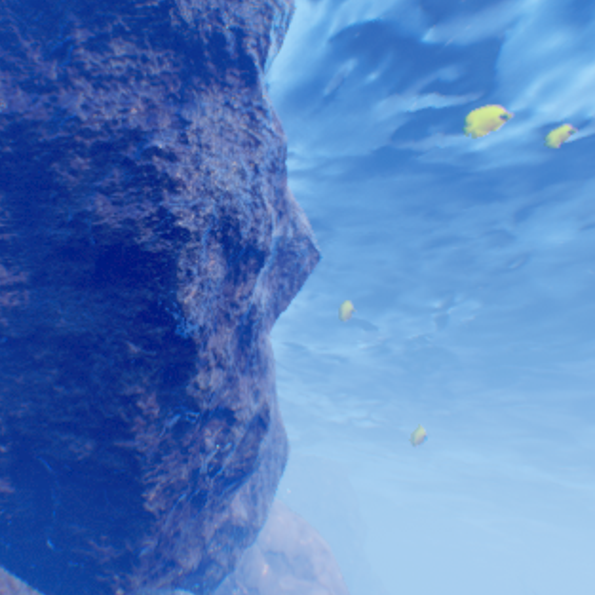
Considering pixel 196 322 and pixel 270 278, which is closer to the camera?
pixel 196 322

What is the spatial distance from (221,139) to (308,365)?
21.9 m

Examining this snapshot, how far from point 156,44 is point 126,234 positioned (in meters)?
2.13

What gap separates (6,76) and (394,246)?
1281 cm

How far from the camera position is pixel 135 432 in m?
6.37

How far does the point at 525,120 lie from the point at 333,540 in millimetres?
36084

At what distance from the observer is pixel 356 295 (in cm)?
2055

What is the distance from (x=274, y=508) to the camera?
1817cm

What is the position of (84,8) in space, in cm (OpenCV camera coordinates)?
(-224, -305, 589)

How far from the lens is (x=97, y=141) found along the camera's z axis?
233 inches

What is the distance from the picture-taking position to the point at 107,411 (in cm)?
634

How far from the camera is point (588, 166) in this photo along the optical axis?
13546 mm

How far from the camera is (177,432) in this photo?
676 cm

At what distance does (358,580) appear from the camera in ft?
139

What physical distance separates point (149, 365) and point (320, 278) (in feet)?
45.0

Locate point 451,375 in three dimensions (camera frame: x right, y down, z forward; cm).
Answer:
(600, 302, 2642)

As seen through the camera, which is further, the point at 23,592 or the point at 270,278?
the point at 270,278

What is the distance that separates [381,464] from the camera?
4522cm

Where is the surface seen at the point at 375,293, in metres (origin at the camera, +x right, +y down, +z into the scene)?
(2.35, -0.21, 20.25)

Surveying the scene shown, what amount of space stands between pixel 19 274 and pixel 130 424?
6.49 feet

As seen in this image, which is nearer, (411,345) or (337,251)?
(337,251)

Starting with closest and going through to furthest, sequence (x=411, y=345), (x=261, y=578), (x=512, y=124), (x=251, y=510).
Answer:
(x=251, y=510)
(x=512, y=124)
(x=261, y=578)
(x=411, y=345)

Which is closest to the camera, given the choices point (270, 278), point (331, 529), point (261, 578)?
point (270, 278)
